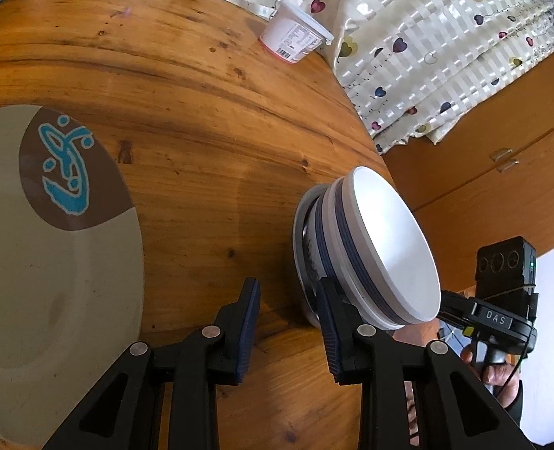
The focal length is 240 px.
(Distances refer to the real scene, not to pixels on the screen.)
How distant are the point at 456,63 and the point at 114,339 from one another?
1071 millimetres

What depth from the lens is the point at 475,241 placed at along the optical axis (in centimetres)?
72.1

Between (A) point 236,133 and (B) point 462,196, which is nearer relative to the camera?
(A) point 236,133

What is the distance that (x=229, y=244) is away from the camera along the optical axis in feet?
0.507

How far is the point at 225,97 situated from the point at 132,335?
21.6 centimetres

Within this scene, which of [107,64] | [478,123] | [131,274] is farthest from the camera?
[478,123]

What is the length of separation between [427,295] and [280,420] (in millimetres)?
125

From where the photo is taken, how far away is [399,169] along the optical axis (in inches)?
38.91

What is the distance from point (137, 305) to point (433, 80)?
1.040 metres

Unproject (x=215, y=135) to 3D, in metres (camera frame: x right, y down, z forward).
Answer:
(-0.051, -0.073, 0.184)

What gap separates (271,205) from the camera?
0.193 meters

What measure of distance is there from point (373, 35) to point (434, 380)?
30.60 inches

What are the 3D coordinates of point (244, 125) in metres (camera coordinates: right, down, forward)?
(-0.031, -0.093, 0.212)

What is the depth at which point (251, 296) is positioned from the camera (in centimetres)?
10.3

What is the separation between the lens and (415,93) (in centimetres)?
73.4

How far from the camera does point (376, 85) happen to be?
0.776m

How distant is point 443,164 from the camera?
83.1 centimetres

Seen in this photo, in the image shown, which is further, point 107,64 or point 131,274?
point 107,64

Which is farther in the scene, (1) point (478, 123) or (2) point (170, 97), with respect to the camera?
(1) point (478, 123)

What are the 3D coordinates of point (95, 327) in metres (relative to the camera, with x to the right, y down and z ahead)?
(-0.067, 0.038, 0.065)

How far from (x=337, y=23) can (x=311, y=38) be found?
253 millimetres

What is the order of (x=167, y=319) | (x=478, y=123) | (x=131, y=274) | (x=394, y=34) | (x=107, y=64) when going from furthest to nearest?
(x=478, y=123)
(x=394, y=34)
(x=107, y=64)
(x=167, y=319)
(x=131, y=274)

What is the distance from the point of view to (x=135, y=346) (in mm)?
67
